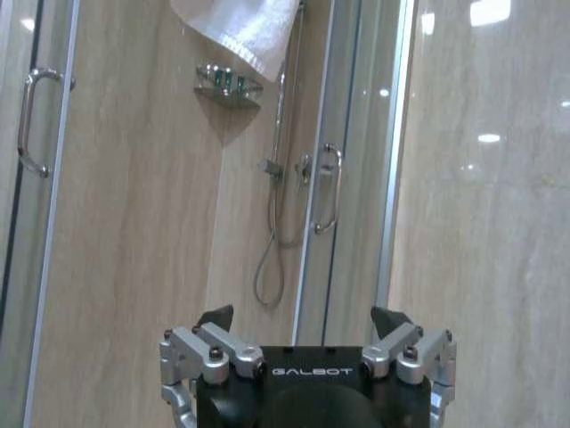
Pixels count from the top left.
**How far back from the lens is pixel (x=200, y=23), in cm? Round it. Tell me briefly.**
Maybe 53 cm.

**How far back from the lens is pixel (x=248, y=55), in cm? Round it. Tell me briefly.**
Maybe 50 cm.

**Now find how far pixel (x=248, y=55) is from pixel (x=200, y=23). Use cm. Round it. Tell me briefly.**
Approximately 11 cm.

